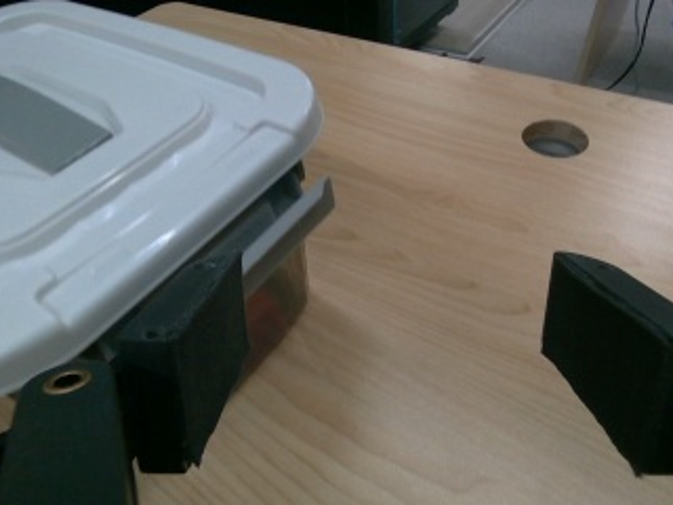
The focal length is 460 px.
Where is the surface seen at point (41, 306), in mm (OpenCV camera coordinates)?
(-81, 15, 129)

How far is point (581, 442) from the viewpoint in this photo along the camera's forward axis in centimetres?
20.4

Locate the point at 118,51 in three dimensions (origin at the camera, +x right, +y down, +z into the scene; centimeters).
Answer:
(-11.1, -10.3, 23.8)

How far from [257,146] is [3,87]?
143 mm

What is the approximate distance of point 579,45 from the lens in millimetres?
1689

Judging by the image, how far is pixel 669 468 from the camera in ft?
0.21

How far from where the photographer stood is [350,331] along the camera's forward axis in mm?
259

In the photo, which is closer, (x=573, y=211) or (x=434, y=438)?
(x=434, y=438)

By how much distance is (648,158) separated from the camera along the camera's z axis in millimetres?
321

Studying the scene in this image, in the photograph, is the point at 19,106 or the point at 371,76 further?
the point at 371,76

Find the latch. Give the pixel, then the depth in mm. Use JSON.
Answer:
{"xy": [287, 224], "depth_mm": 153}

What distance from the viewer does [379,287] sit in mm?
277

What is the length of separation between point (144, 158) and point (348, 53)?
35.9 cm

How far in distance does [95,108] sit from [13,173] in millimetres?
46

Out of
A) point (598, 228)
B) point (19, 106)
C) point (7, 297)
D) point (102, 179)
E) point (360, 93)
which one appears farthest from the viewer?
point (360, 93)

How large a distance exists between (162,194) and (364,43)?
395mm

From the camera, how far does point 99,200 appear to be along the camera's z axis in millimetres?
164

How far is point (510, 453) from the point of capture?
0.672ft
